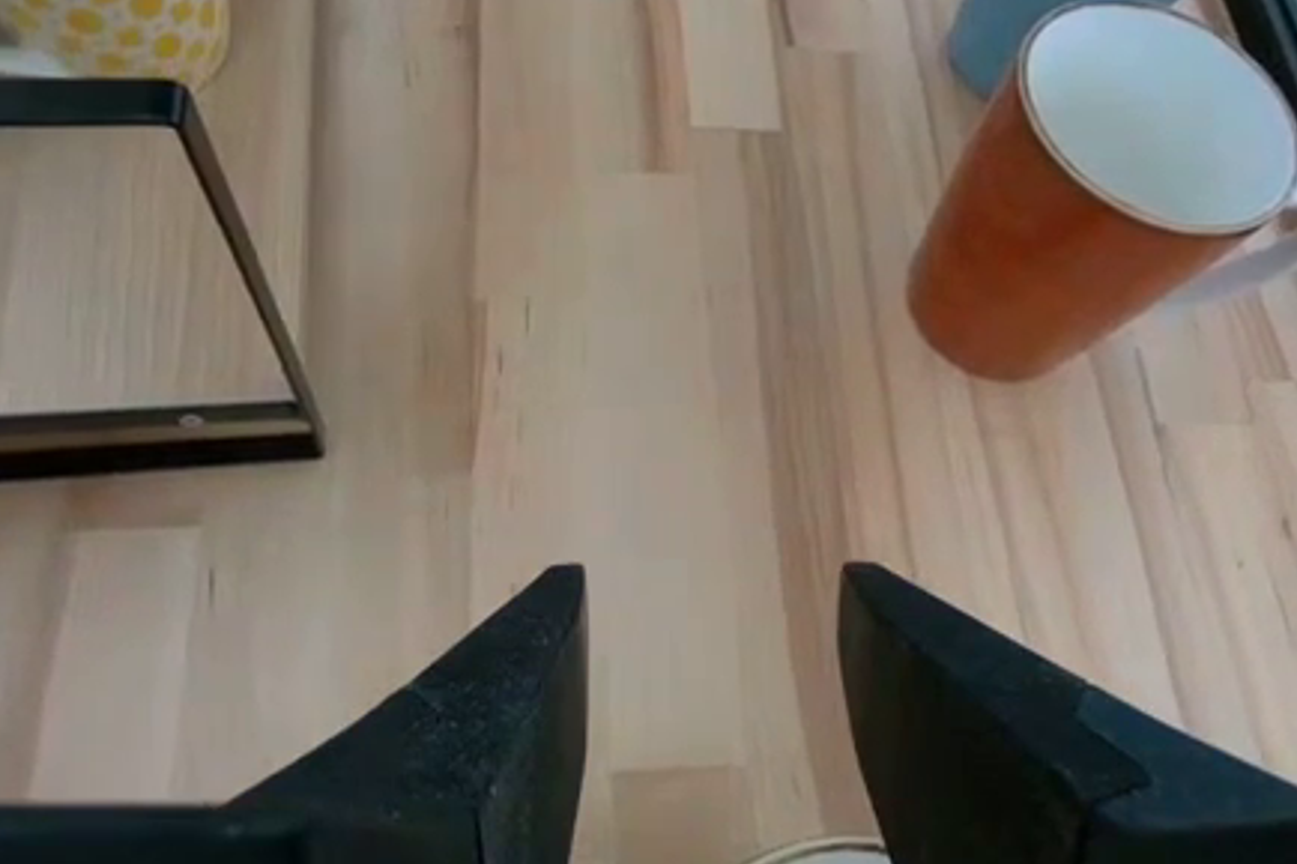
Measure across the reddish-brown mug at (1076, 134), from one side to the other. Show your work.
True span: about 9.9 cm
Edge pixels: (1034, 29), (1146, 306)
Apparent span = sqrt((1146 - 1034)^2 + (306 - 29)^2) = 299 px
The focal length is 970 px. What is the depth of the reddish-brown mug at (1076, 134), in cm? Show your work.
Depth = focal length * true span / apparent span = 970 * 9.9 / 299 = 32.1 cm
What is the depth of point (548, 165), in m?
0.411
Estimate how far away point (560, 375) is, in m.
0.373
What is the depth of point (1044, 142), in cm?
29.5
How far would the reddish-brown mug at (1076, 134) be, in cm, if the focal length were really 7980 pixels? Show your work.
Depth = focal length * true span / apparent span = 7980 * 9.9 / 299 = 264.2 cm
